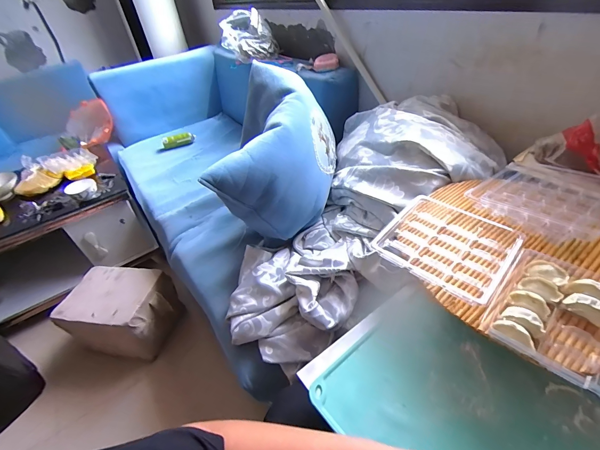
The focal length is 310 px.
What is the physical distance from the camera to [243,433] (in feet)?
1.097

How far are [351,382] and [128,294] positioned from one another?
0.972m

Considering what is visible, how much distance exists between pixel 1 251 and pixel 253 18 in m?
1.575

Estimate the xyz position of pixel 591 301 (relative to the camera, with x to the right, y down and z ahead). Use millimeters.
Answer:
(413, 108, 433)

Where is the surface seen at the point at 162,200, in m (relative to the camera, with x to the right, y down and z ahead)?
(-0.641, -0.116, 1.430)

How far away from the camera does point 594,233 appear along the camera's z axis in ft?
1.658

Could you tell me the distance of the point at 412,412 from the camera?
1.608 ft

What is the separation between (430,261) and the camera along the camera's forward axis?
22.20 inches

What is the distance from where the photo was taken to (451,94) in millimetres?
1025

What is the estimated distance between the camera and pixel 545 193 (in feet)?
2.098

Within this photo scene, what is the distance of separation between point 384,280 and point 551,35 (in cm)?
74.3

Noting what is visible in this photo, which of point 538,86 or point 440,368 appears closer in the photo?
point 440,368

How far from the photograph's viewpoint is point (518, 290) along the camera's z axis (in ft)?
1.550

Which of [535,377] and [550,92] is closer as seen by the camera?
[535,377]

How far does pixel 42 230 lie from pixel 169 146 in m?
0.727

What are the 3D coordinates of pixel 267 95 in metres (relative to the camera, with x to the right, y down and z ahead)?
(-0.108, -0.431, 1.022)

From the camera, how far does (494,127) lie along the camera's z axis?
958 millimetres

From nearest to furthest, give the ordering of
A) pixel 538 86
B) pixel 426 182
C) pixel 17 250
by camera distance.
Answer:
1. pixel 426 182
2. pixel 538 86
3. pixel 17 250

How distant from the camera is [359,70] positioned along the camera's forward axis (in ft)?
4.268

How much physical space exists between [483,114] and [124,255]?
1.719 m

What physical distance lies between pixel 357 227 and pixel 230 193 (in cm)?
35.4

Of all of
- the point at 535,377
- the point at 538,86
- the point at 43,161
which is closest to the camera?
the point at 535,377

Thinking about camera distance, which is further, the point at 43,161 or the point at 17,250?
the point at 43,161
